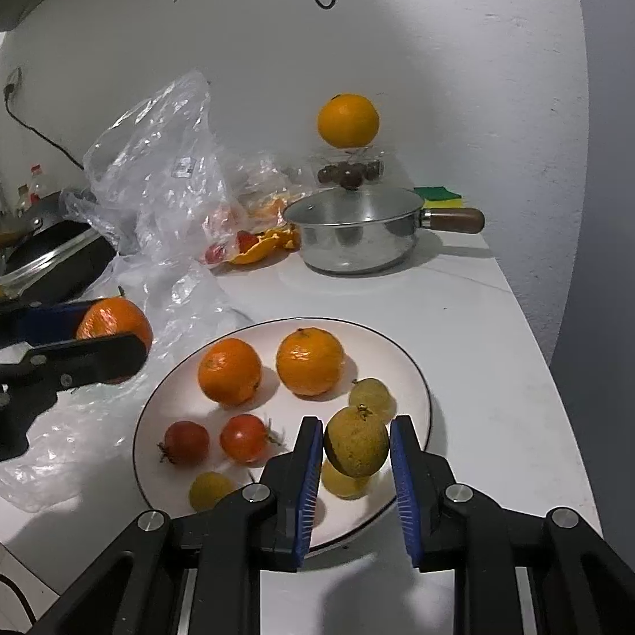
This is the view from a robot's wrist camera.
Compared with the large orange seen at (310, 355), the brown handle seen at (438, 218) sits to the right in the photo.
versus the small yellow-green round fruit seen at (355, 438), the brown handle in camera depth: farther
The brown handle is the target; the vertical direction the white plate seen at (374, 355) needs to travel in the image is up.
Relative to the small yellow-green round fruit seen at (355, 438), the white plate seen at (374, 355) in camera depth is farther.
